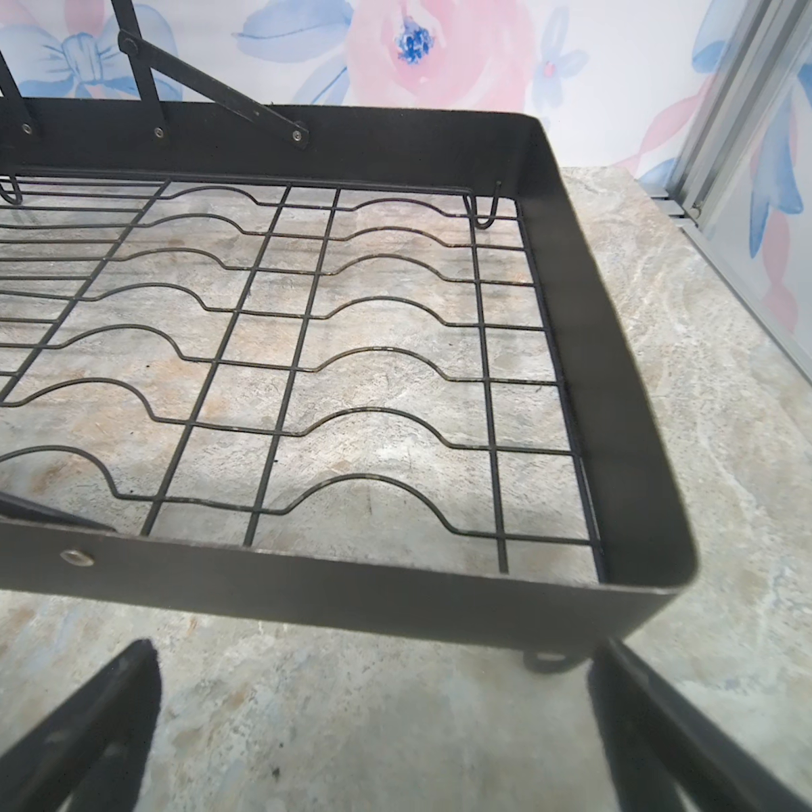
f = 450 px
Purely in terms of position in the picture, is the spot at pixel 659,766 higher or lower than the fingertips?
The spot at pixel 659,766 is lower in the picture.
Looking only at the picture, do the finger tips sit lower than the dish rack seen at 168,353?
Yes.
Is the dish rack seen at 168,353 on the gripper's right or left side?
Left, as far as I can tell.
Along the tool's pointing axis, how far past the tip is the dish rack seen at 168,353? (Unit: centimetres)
Roughly 16.2 cm.
